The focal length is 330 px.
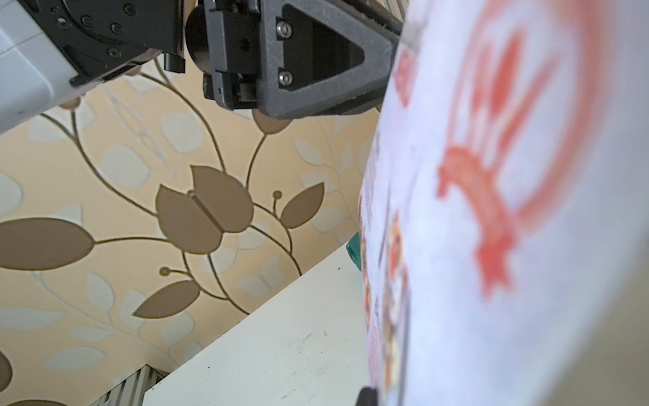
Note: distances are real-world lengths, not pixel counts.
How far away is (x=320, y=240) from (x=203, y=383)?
0.315 m

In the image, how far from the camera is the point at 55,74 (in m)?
0.243

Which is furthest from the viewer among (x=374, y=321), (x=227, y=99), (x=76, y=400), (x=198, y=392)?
(x=76, y=400)

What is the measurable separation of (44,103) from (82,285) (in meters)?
0.454

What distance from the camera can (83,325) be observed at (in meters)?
0.626

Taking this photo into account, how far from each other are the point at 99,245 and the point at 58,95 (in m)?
0.413

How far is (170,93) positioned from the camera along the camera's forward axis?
55.8 cm

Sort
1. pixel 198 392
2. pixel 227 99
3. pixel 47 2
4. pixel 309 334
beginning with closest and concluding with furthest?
pixel 227 99
pixel 47 2
pixel 309 334
pixel 198 392

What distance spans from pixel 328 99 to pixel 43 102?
204 millimetres

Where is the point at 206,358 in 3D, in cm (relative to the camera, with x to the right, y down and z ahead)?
(-20.2, 25.7, 60.0)

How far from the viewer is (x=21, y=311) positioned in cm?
59.2

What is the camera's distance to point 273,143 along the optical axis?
24.41 inches

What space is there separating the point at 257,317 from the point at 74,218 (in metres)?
0.318

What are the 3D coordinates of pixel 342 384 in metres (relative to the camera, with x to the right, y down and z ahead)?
(0.025, 0.216, 0.404)

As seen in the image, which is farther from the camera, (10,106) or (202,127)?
(202,127)

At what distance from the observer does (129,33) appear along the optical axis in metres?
0.244

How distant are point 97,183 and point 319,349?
0.422 metres

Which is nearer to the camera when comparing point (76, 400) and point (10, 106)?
point (10, 106)

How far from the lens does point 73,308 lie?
613mm

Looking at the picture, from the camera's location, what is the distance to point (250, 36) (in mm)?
187

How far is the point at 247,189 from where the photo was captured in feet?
2.077

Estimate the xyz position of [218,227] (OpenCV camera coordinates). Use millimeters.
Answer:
(-190, 44, 638)
